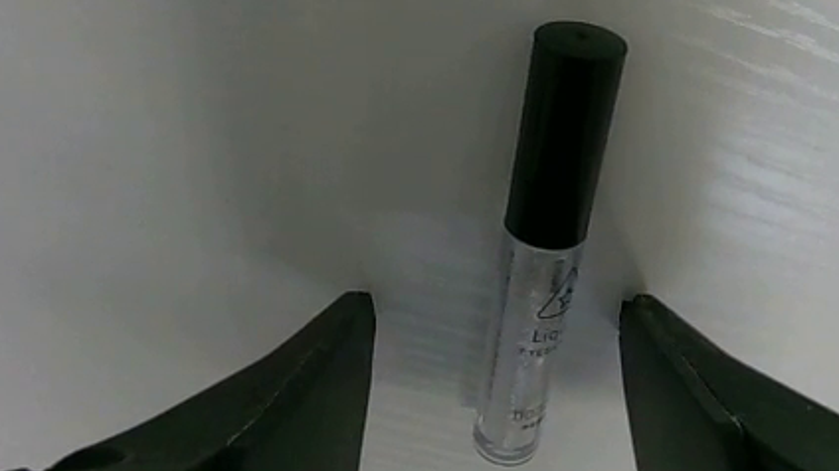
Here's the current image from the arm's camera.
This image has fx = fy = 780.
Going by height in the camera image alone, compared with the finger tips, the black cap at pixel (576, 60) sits higher.
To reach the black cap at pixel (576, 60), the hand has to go right.
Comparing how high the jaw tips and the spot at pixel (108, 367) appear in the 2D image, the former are higher.
